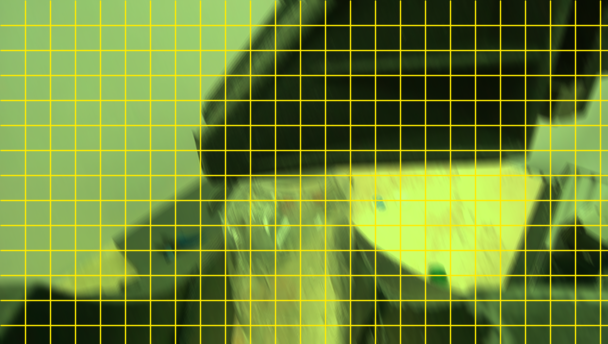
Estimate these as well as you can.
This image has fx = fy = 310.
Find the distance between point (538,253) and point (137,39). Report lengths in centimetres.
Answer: 86.2 centimeters.
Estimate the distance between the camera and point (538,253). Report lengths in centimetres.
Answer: 59.5 centimeters.
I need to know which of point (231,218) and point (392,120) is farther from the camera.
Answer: Point (231,218).
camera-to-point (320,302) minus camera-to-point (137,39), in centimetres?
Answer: -46.3 centimeters.
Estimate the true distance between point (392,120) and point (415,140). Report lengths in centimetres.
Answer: 0.8 centimeters.
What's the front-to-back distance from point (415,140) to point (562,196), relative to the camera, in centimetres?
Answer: 60.6 centimeters.
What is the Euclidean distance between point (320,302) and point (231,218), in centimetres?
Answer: 4.0 centimeters.
